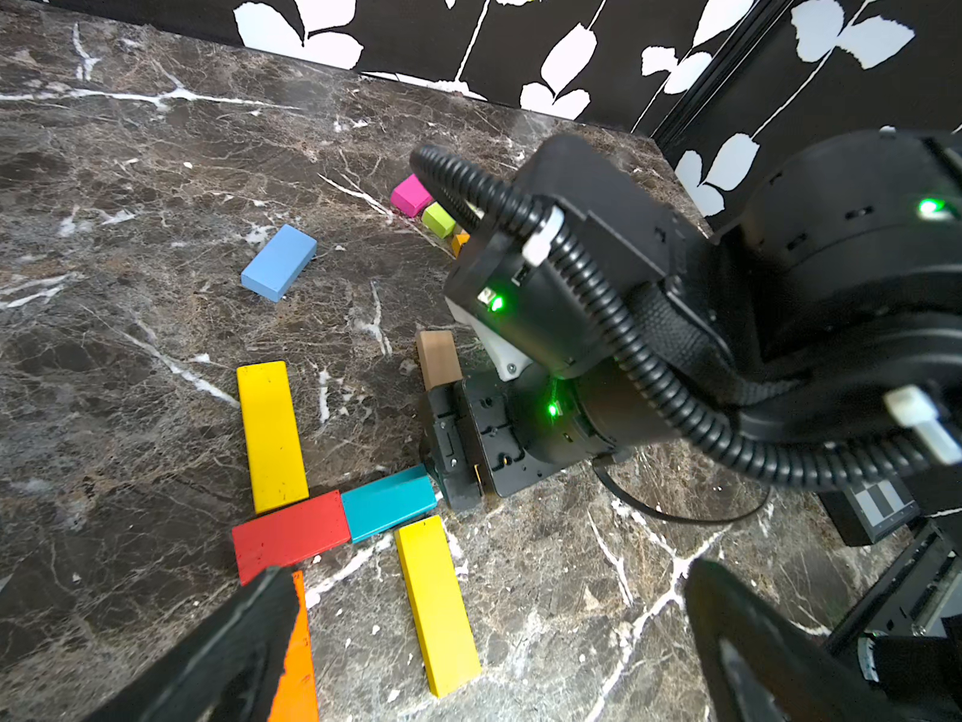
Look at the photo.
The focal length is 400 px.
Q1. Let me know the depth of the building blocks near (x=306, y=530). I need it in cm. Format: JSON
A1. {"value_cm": 24.1}

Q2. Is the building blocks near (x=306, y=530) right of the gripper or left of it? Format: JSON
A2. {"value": "left"}

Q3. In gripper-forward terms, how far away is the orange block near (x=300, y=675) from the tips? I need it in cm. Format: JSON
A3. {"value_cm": 5.5}

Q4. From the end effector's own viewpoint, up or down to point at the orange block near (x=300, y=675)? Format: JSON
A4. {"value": "down"}

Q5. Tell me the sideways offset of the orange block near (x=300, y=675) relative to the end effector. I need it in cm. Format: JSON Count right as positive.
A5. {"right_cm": -9.7}

